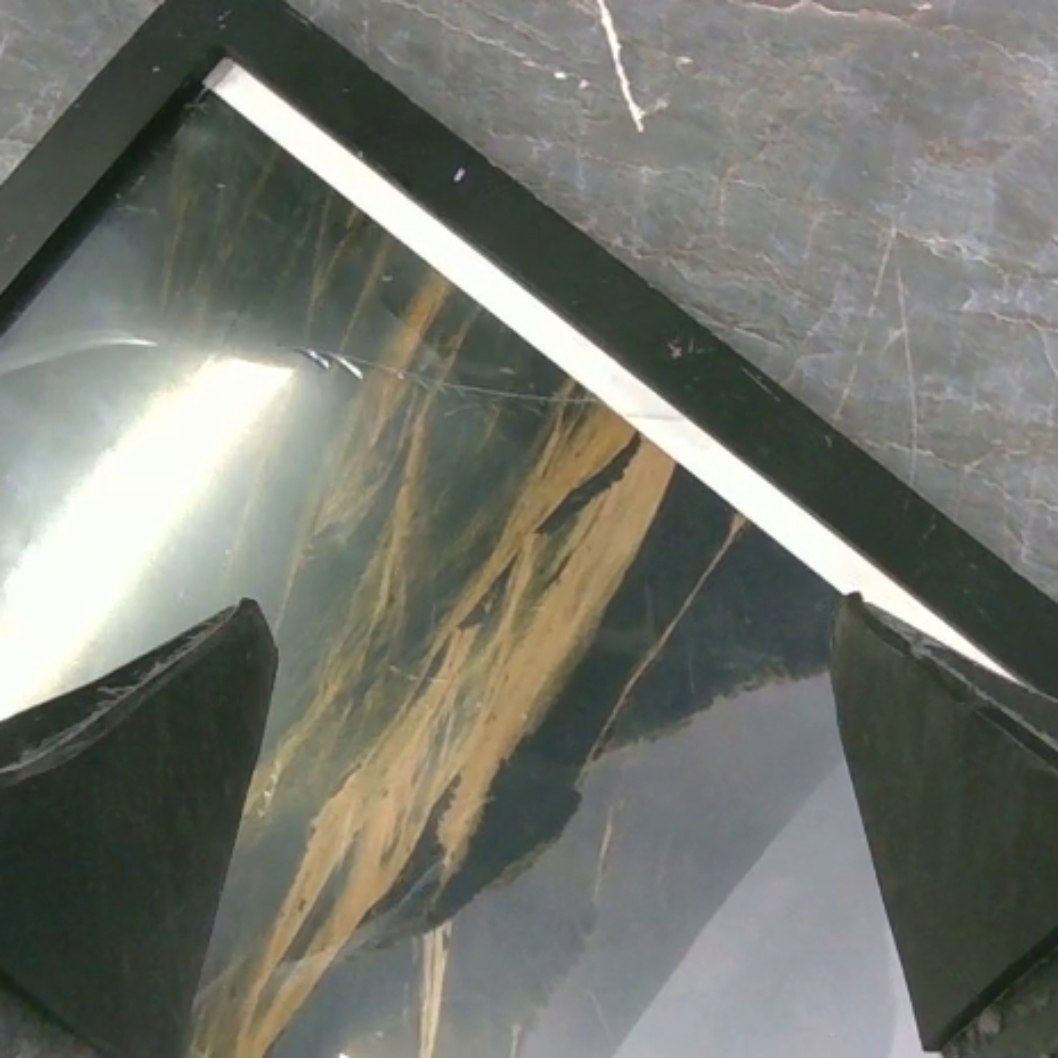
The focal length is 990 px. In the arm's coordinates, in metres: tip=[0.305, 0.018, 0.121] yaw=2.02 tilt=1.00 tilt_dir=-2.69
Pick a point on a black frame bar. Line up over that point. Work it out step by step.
Black frame bar: at (217, 21)
Going straight down, the gripper lands at: (556, 627)
Offset right in the picture ≈ -0.090 m
Offset up in the picture ≈ 0.161 m
Picture right, in the arm's axes = (cos(yaw), sin(yaw)) = (cos(2.02), sin(2.02)) = (-0.434, 0.901)
Picture up, in the arm's axes = (-sin(yaw), cos(yaw)) = (-0.901, -0.434)
Move = offset right × picture right + offset up × picture up = -0.090 × (-0.434, 0.901) + 0.161 × (-0.901, -0.434) = (-0.106, -0.151) m
Target = tip + move = (0.305, 0.018) + (-0.106, -0.151) = (0.199, -0.133) m
Length of the move = √((-0.106)² + (-0.151)²) = 0.184 m
Lined up before the move (within 0.02 m)? 0.184 ≥ 0.02, so no
